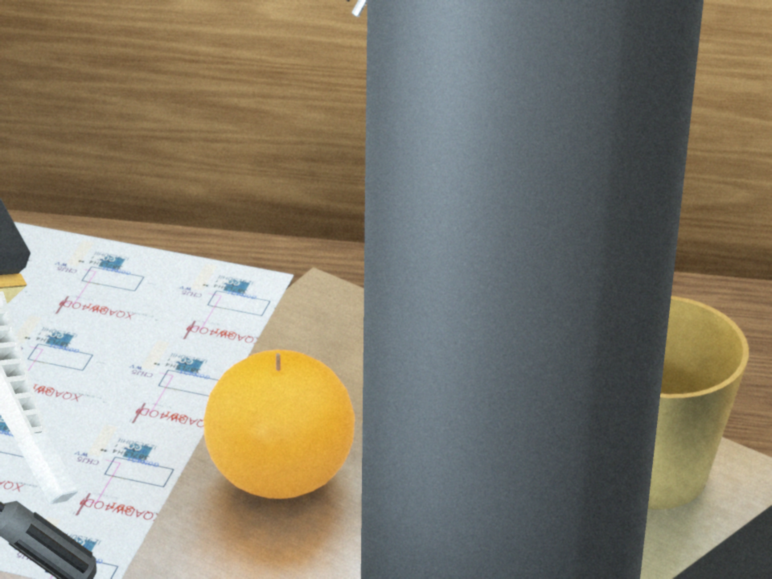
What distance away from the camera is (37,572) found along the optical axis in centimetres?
123.4

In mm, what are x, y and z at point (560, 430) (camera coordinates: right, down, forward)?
(45, 36, 602)

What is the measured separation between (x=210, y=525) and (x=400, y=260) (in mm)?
701

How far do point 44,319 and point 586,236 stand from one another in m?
0.882

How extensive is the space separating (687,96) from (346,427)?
2.315 ft

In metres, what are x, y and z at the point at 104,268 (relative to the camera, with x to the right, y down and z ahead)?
(-0.174, -0.013, 1.453)

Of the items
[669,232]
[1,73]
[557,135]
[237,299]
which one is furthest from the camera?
[1,73]

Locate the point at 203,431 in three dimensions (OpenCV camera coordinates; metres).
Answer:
(-0.103, 0.080, 1.329)

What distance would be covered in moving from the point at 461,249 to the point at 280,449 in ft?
2.225

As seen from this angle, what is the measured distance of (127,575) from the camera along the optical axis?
4.048ft

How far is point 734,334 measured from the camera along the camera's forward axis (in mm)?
1266

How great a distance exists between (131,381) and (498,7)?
2.829ft

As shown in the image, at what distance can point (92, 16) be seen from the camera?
160.6cm

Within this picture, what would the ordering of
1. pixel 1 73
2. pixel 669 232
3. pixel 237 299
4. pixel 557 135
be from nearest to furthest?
1. pixel 557 135
2. pixel 669 232
3. pixel 237 299
4. pixel 1 73

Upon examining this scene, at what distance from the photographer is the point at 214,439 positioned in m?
1.254

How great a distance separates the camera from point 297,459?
1.241 metres

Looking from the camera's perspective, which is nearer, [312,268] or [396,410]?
[396,410]

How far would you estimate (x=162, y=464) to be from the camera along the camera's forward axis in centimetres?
130.5

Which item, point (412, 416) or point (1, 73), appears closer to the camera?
point (412, 416)

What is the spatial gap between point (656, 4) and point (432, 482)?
5.93 inches

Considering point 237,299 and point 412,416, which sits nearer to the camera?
point 412,416

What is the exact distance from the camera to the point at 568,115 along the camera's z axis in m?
0.544

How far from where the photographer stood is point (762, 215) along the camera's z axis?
1.624 meters
